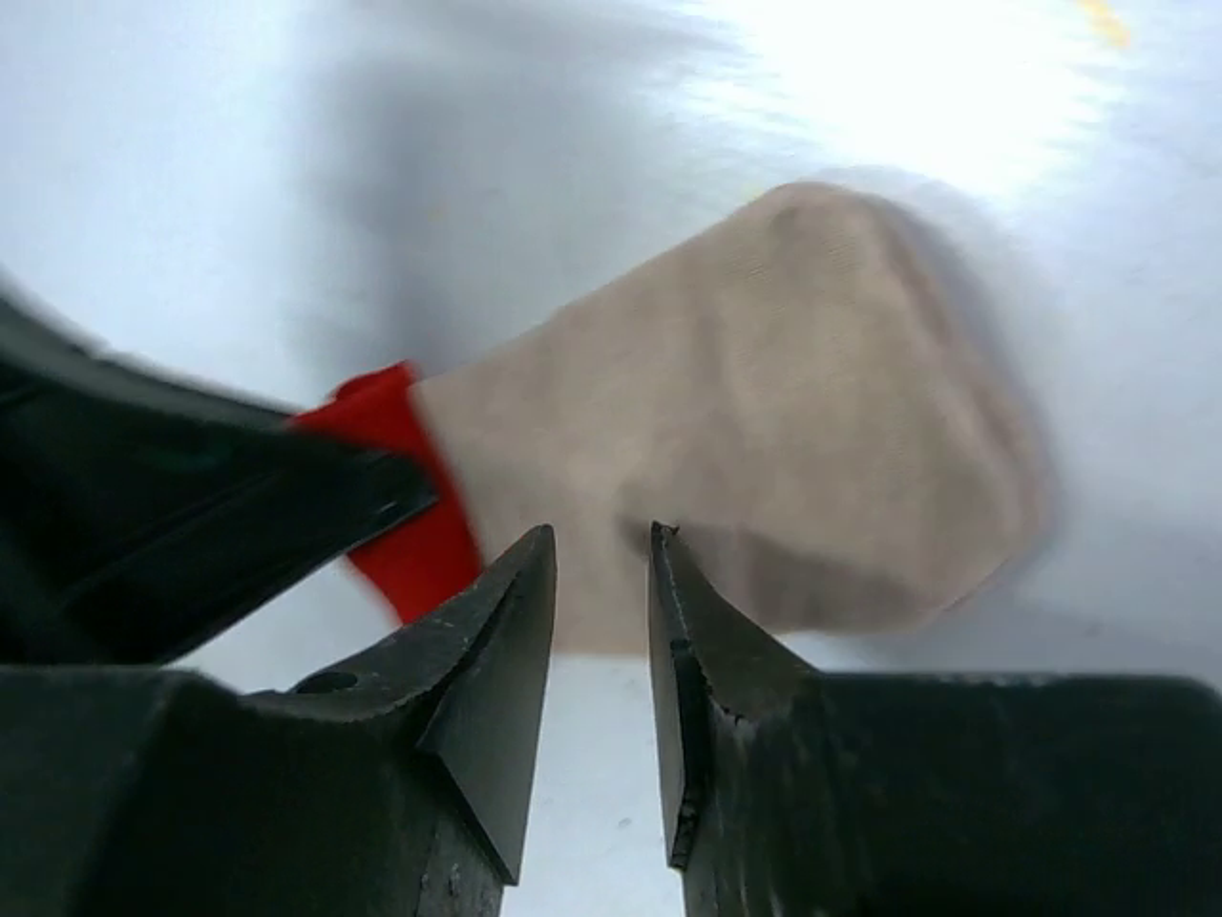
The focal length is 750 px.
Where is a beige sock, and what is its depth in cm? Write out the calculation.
Location: (774, 390)
Edges: (634, 270), (830, 629)
Apparent size = √((830 - 634)² + (629 - 270)²) = 409 px
Real size ≈ 8.5 cm
Depth = focal length × real size / apparent size = 750 × 8.5 / 409 = 15.6 cm
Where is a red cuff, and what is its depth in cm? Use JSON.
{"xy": [426, 558], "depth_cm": 19.5}
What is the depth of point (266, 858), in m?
0.043
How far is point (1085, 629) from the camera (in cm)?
12.3
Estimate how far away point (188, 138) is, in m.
0.266
